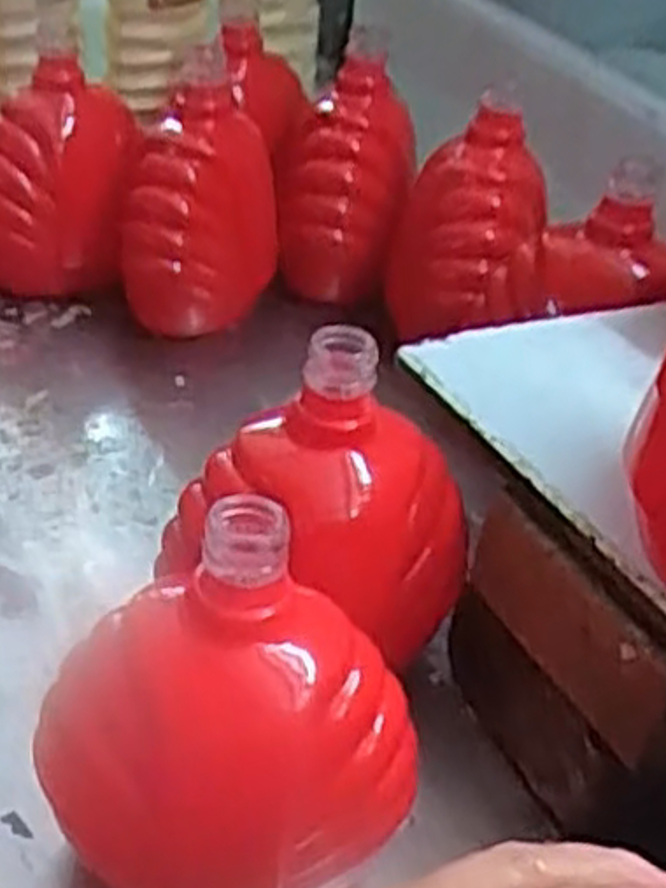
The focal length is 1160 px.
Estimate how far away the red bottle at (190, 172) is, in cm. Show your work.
Edge pixels: (202, 47), (202, 337)
Physical span ≈ 19.0 cm
Span in the image = 337 - 47 = 290 px
Distance = focal length × physical span / span in the image = 1160 × 19.0 / 290 = 76.0 cm
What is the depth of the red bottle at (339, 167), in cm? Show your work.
Edge pixels: (377, 37), (293, 294)
Physical span ≈ 18.1 cm
Span in the image = √((377 - 293)² + (294 - 37)²) = 270 px
Distance = focal length × physical span / span in the image = 1160 × 18.1 / 270 = 77.8 cm
